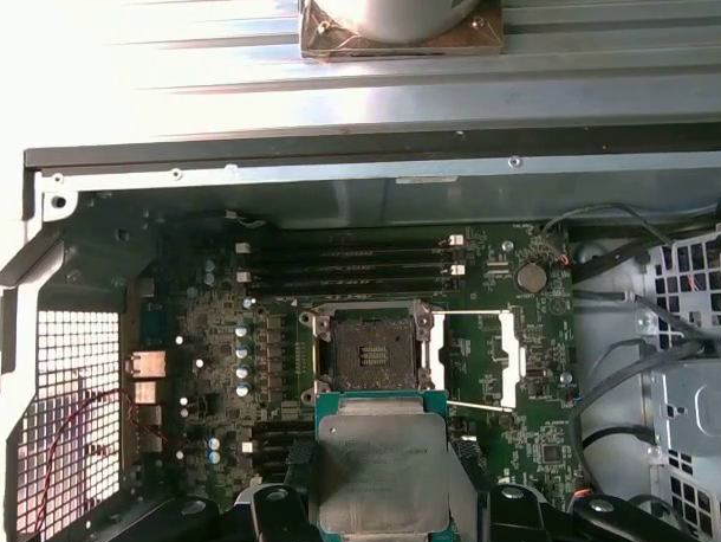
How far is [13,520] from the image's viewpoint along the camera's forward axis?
0.647 ft

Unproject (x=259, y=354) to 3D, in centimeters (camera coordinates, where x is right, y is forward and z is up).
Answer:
(-7.2, 33.1, -5.9)

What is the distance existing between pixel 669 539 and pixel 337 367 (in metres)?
0.25

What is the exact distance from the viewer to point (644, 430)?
331 mm

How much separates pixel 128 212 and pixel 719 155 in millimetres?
279

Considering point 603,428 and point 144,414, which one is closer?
point 144,414

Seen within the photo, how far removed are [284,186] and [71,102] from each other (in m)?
0.24

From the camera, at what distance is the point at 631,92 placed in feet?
1.20

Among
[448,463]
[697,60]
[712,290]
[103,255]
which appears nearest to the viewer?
[448,463]

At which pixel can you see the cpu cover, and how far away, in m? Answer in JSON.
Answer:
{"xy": [507, 361], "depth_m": 0.330}

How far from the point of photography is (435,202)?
279 mm

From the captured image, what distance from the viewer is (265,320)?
0.33m

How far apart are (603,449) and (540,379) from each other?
2.84 inches

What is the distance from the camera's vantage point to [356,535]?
156 millimetres

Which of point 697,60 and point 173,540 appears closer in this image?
point 173,540

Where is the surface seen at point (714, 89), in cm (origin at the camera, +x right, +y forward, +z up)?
(27.3, 36.4, 14.0)

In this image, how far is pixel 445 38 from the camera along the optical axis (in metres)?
0.37

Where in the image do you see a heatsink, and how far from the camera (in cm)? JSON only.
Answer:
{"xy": [398, 19], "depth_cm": 34.9}

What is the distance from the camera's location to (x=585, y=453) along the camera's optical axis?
1.099ft
